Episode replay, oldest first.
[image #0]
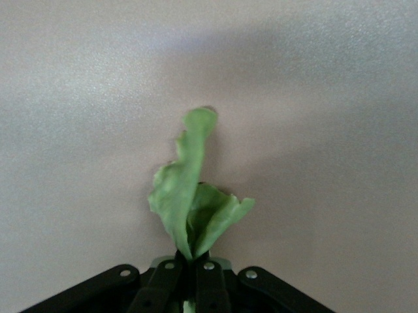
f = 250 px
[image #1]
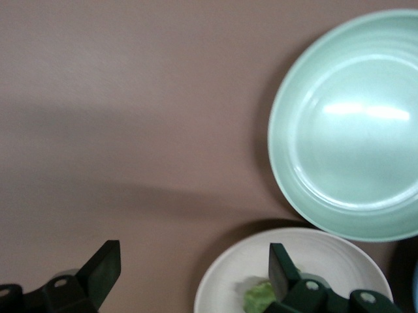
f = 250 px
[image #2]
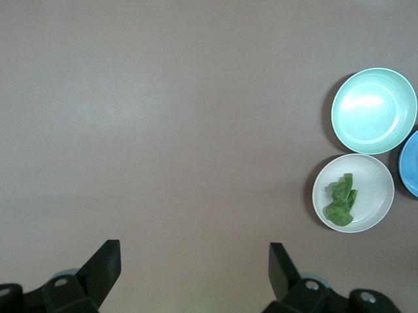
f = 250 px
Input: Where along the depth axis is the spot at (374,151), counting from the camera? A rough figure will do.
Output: Approximately 597mm.
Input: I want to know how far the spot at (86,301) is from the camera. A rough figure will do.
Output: Maybe 89mm.
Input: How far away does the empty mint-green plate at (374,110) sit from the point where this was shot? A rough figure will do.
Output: About 598mm from the camera.
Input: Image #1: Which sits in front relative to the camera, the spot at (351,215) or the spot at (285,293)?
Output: The spot at (285,293), it seems.
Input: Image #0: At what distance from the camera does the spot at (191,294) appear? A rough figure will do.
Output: I'd estimate 125mm.
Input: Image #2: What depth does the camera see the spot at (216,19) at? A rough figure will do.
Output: The spot at (216,19) sits about 579mm away.
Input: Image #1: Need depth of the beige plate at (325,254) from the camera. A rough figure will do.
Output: That's 255mm.
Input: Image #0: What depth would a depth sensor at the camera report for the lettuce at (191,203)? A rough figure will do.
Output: Maybe 136mm.
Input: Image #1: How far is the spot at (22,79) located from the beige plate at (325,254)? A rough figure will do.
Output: approx 352mm
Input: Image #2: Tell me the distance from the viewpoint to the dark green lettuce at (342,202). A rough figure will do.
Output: Its depth is about 599mm.
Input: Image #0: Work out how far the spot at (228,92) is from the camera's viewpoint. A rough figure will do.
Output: Approximately 139mm.
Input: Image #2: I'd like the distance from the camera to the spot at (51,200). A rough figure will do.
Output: Approximately 639mm.
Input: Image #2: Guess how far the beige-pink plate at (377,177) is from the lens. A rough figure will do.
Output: 611mm, roughly.
